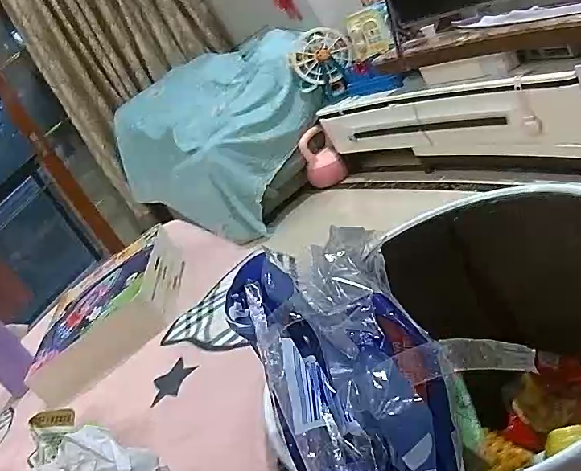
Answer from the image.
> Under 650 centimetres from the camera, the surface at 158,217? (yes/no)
Yes
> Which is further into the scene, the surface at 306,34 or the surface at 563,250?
The surface at 306,34
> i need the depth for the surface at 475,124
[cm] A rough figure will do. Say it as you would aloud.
One hundred thirty-eight centimetres
